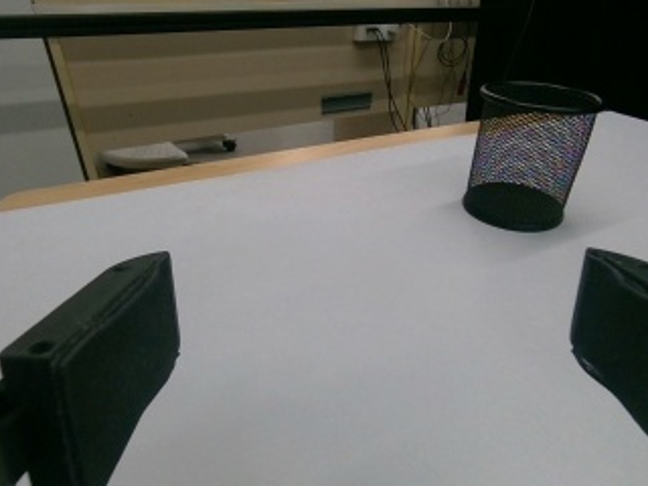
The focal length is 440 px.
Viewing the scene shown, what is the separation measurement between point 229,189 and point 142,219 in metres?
0.09

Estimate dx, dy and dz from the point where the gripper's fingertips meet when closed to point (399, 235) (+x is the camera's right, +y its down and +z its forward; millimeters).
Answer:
(48, -13, 225)

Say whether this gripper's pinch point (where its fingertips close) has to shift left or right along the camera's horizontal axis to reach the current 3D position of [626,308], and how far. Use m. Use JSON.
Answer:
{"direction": "right", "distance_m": 0.045}

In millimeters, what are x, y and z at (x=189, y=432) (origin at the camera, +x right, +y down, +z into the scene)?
(-59, 83, 191)

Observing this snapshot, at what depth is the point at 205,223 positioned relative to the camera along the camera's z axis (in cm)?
35.2

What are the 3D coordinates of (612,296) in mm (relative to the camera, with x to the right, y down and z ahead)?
(55, 10, 82)

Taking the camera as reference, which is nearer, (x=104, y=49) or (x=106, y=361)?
(x=106, y=361)

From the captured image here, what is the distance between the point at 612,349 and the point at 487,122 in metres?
0.28

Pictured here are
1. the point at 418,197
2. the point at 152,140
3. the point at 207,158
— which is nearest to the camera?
the point at 418,197

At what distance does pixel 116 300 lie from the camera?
0.07 m

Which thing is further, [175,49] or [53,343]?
[175,49]

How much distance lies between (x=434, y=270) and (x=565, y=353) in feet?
0.31

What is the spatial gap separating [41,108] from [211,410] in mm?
1291

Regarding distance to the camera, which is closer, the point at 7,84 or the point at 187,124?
the point at 7,84

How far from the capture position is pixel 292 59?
57.65 inches

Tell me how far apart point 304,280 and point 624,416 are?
7.26 inches

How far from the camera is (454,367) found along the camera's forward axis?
0.23 metres

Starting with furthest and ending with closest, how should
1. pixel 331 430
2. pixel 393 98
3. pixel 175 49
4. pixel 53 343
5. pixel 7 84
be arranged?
pixel 393 98
pixel 175 49
pixel 7 84
pixel 331 430
pixel 53 343

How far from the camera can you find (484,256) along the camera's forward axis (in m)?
0.32

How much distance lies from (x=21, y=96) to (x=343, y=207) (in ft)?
3.86

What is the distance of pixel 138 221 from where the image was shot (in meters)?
0.35

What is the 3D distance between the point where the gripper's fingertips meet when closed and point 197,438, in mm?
126

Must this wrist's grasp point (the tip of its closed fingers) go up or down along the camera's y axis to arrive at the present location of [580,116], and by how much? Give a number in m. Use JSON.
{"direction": "up", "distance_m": 0.095}

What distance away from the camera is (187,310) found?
0.26m

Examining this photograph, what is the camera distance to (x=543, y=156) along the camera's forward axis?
315 mm

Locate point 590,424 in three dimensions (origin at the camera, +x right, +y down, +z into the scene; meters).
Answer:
(0.120, 0.082, 0.195)

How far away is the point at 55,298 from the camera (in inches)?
10.61
